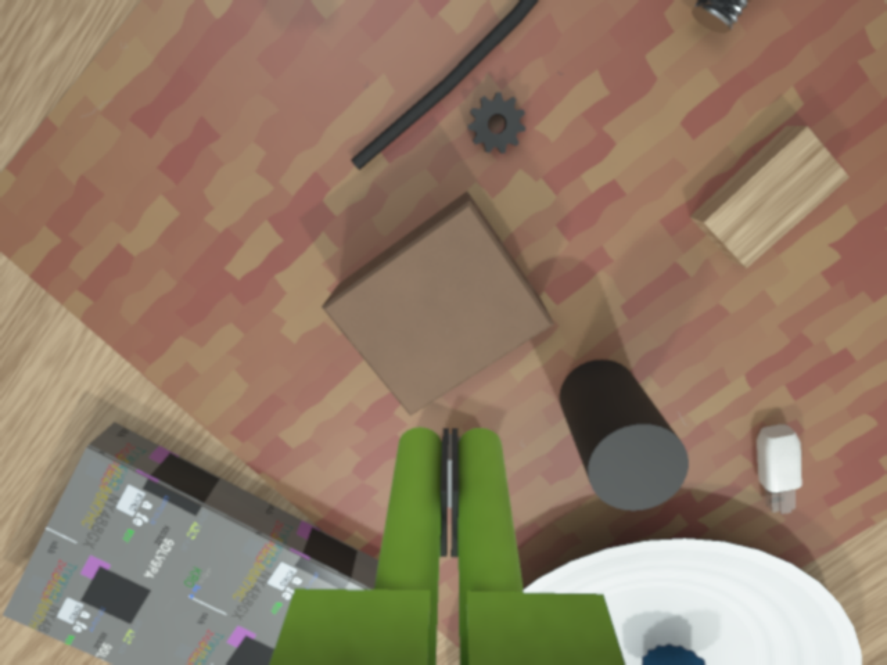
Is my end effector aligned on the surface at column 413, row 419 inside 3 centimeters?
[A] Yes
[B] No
[B] No
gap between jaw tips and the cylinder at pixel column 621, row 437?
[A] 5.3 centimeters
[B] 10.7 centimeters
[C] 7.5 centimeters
[B] 10.7 centimeters
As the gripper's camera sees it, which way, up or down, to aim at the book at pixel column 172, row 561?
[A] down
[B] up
[A] down
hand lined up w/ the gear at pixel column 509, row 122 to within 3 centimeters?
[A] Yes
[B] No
[B] No
